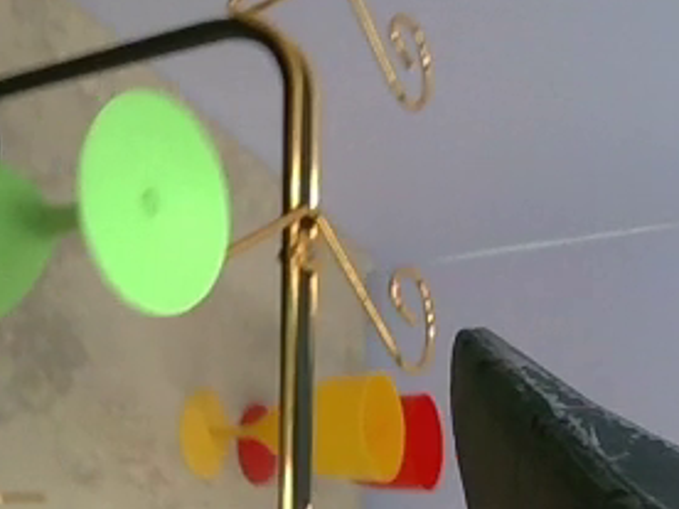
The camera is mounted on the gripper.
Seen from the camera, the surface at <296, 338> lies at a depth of 40.2 cm.
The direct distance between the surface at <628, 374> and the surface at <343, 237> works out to 35.0 cm.
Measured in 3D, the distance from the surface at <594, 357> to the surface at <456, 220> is 21.4 cm.
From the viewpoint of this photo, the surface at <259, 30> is 44.9 cm away.
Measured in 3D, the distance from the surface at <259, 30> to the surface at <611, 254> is 76.6 cm.
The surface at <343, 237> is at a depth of 114.1 cm.
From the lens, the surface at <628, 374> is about 106.4 cm away.
